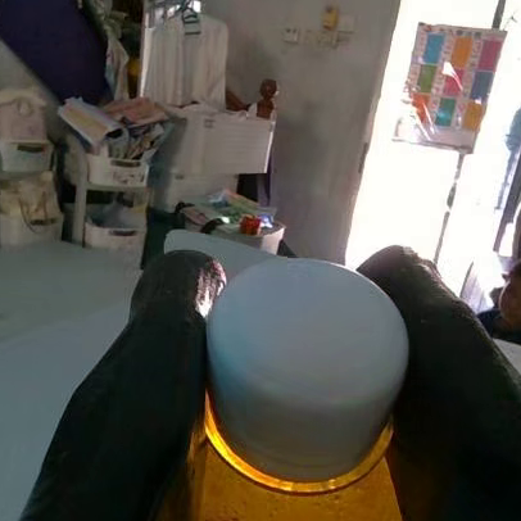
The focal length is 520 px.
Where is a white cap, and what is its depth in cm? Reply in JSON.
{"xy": [307, 340], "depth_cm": 6.6}
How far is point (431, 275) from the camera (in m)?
0.08
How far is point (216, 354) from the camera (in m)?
0.07
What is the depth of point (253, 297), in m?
0.07
